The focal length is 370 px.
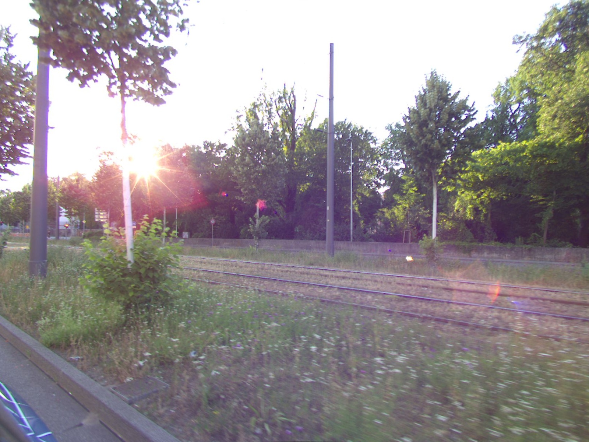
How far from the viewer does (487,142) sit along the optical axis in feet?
41.1

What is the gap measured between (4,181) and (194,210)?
32.9 m

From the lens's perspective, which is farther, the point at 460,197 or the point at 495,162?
the point at 460,197

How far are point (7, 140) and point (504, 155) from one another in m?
26.4

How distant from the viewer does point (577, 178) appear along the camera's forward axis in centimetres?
2107

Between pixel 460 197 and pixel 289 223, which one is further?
pixel 289 223

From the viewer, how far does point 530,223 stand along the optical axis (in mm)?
24807

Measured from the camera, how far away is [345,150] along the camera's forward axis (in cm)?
3024

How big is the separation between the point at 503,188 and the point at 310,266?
15.7 m

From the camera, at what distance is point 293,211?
3912 cm

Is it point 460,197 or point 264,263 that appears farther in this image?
point 460,197

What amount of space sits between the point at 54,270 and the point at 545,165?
89.0ft

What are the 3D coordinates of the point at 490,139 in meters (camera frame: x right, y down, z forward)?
(6.72, -2.70, 12.37)

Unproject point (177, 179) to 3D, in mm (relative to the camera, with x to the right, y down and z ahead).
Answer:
(-8433, -2900, 26765)

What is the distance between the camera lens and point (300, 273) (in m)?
11.2

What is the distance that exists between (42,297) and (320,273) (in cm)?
691

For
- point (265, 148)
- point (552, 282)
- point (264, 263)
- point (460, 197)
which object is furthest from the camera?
point (460, 197)

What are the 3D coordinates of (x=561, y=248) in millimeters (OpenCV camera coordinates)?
(14478, 1438, 19460)

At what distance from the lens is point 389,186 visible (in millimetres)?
57644

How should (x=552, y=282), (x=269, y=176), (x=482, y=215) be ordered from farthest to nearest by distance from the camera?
(x=482, y=215), (x=269, y=176), (x=552, y=282)

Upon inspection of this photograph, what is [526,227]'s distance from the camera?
81.6 feet

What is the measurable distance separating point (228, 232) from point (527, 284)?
113 feet

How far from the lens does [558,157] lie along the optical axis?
20221 millimetres
